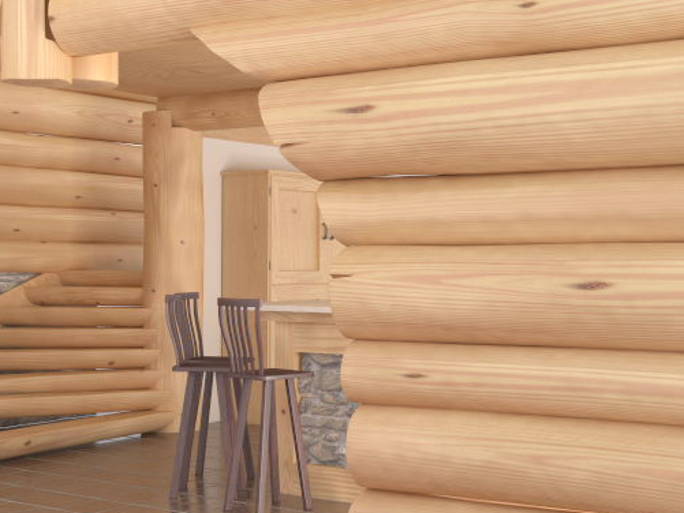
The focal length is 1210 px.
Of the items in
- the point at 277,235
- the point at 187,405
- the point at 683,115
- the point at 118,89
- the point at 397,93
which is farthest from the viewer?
the point at 277,235

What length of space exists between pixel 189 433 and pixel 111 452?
6.12 ft

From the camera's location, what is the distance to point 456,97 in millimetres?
5332

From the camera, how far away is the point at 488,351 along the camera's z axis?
536cm

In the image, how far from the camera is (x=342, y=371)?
5.75m

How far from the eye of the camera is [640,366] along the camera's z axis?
16.1 ft

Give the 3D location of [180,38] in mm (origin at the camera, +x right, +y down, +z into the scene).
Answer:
(-874, -1183, 6588)

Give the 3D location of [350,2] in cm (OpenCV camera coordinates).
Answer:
(4, -123, 583)

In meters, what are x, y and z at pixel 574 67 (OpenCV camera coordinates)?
(0.98, -0.79, 5.06)

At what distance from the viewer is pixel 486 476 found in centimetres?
527

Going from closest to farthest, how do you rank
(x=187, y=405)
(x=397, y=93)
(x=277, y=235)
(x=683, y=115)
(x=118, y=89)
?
(x=683, y=115)
(x=397, y=93)
(x=187, y=405)
(x=118, y=89)
(x=277, y=235)

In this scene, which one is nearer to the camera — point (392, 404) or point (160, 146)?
point (392, 404)

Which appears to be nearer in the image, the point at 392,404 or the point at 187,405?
the point at 392,404

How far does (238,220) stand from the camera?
11.6m

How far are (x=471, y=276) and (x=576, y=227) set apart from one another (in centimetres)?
51

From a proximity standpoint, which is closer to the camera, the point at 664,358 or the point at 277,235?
the point at 664,358

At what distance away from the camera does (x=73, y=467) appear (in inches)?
358

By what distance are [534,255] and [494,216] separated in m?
0.29

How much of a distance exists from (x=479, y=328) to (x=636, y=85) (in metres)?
1.26

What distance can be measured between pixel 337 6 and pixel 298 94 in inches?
18.6

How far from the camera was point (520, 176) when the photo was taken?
5386mm

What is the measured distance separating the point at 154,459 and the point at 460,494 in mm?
4507

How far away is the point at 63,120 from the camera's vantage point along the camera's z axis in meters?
11.6
